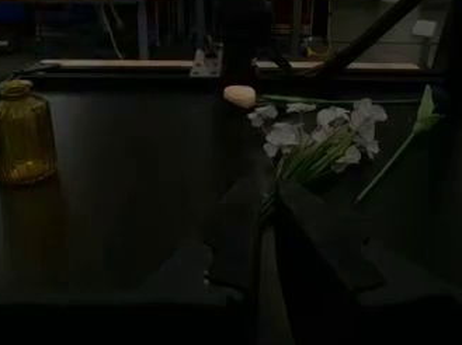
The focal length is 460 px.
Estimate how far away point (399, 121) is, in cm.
62.1
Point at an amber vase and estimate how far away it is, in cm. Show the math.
Pixel: (18, 118)
Edges: (13, 80), (27, 183)
Span in the image = sqrt((27 - 13)^2 + (183 - 80)^2) = 104 px
Physical span ≈ 10.4 cm
Distance from the camera = focal length * physical span / span in the image = 460 * 10.4 / 104 = 46.0 cm
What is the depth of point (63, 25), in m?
3.862
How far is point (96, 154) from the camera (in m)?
0.518
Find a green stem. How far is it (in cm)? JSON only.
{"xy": [412, 135], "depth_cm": 55.8}
